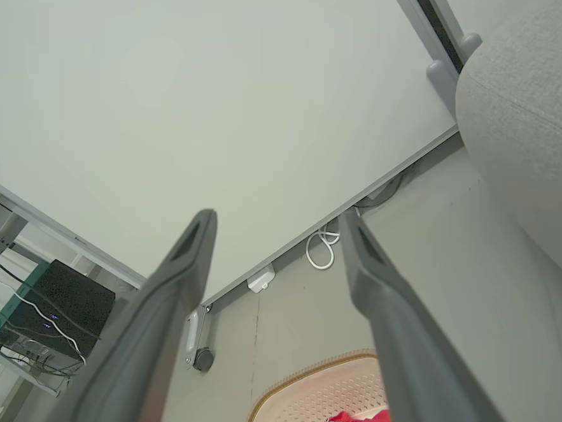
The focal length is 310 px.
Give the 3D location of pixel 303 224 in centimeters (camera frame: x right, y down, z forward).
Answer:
(6.3, 3.6, 87.4)

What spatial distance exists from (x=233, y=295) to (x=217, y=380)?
0.957 ft

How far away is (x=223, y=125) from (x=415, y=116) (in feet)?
1.449

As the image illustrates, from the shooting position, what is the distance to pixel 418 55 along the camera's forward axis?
2.071 feet

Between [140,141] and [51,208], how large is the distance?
33.8 centimetres

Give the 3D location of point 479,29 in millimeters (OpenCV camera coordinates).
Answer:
(404, -369, 607)

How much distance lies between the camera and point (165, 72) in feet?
2.069

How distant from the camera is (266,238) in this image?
899 millimetres

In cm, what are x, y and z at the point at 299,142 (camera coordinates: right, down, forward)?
(4.3, -16.3, 73.2)

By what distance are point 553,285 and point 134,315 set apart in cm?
60.5

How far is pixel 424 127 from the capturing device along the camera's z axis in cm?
72.2

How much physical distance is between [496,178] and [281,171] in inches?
18.88

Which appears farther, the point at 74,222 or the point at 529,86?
the point at 74,222

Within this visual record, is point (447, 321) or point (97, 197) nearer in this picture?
point (447, 321)

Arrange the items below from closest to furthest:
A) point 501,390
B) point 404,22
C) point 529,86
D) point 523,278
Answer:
point 529,86 → point 501,390 → point 523,278 → point 404,22

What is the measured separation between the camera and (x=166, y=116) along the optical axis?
0.684 metres

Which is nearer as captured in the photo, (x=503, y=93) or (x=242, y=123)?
(x=503, y=93)

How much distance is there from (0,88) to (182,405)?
3.070 ft

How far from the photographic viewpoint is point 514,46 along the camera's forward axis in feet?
1.030

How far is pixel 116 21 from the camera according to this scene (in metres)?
0.574

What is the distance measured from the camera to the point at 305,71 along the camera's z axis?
641 mm

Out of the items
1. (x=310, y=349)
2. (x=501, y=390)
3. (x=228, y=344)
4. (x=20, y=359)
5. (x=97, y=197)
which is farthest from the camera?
(x=20, y=359)

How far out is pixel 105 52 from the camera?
60.4 centimetres
